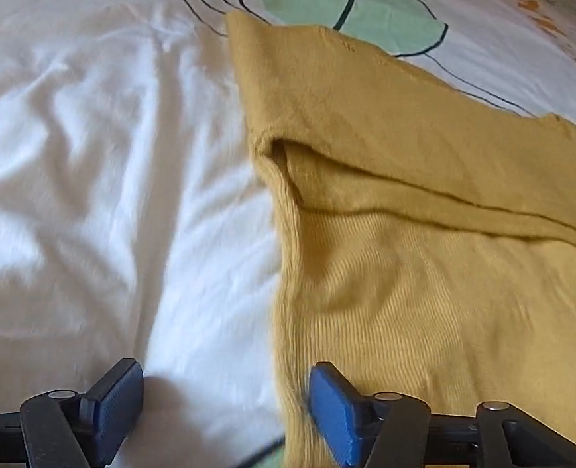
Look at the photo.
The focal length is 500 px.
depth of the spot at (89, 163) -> 18.4 centimeters, roughly.
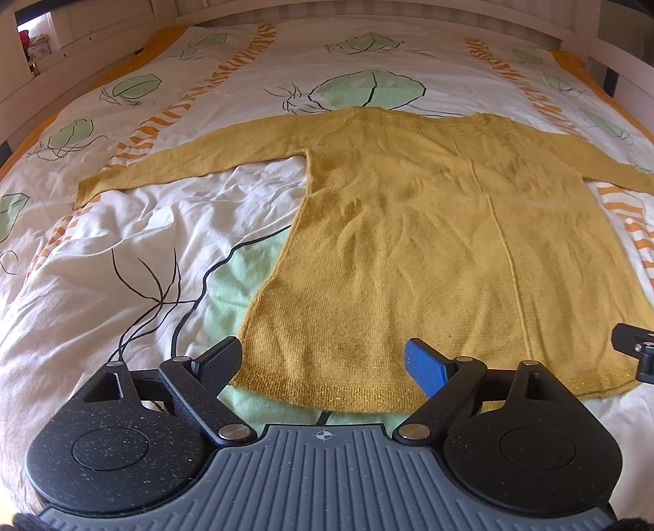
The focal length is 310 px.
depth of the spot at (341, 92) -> 52.9 centimeters, roughly.
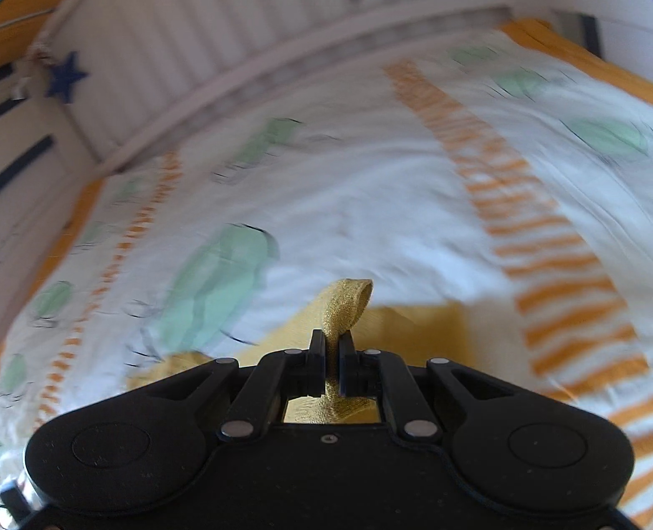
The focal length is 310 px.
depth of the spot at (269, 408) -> 6.5 centimeters, roughly.
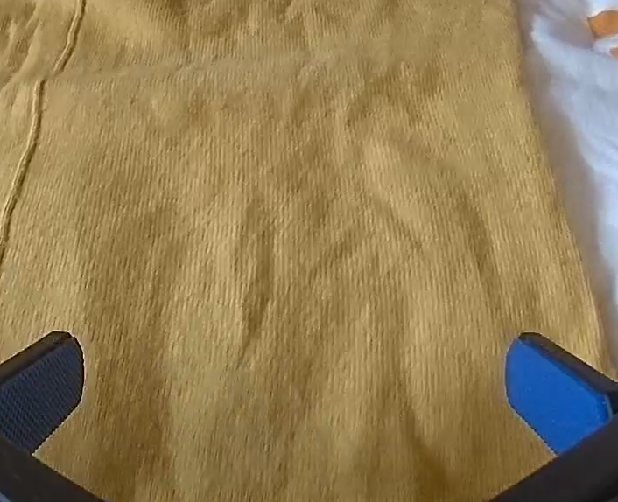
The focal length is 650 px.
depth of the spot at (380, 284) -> 19.4 centimeters, roughly.
